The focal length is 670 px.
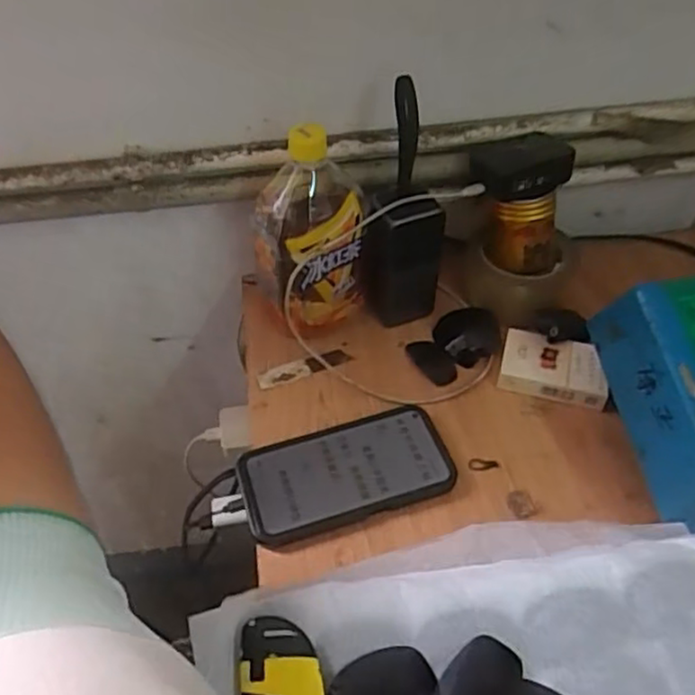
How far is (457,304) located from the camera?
668 mm

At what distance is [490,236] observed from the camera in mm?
644

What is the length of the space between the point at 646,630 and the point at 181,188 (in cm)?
48.9

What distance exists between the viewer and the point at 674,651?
352mm

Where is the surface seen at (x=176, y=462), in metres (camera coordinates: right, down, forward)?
(-0.249, 0.166, 0.969)

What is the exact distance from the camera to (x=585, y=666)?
1.135 feet

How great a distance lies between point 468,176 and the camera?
0.612 meters

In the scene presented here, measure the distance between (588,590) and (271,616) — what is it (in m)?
0.168

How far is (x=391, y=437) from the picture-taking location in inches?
22.14

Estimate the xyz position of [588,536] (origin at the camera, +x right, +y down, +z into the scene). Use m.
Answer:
(0.143, 0.112, 0.416)

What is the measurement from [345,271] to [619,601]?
0.339 m

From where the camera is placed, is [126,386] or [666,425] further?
[126,386]

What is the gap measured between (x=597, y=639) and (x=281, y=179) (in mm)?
421

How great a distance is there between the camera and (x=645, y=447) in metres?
0.506

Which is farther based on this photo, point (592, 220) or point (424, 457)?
point (592, 220)

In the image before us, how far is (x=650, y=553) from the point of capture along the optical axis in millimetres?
389

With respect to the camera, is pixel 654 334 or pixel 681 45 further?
pixel 681 45

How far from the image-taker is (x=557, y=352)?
0.613 m

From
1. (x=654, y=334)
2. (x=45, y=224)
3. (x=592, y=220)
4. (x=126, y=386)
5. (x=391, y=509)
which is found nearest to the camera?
(x=654, y=334)

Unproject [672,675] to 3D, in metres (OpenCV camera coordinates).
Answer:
(0.158, 0.159, 0.345)

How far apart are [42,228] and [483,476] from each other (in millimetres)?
454

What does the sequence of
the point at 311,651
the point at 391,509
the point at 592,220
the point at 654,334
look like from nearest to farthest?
the point at 311,651, the point at 654,334, the point at 391,509, the point at 592,220

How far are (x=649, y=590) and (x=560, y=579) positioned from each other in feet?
0.147
